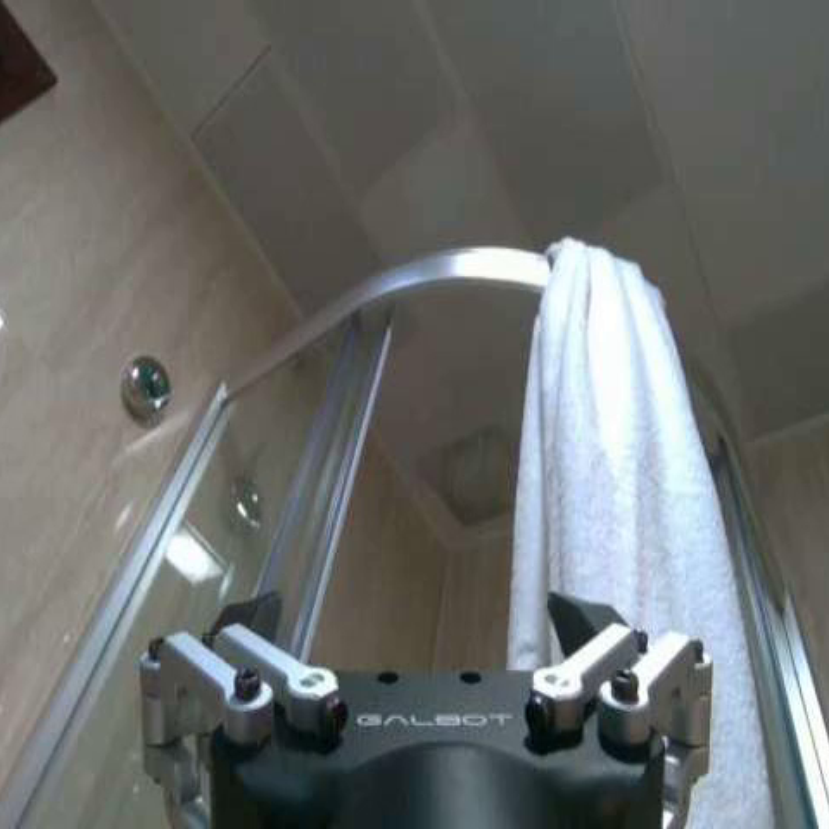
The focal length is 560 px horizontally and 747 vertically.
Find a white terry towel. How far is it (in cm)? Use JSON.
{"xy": [617, 508], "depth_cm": 51.5}
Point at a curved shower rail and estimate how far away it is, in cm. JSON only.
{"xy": [487, 266], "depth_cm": 90.5}
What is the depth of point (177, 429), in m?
1.099
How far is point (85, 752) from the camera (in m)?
0.763
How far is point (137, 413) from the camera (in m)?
1.038
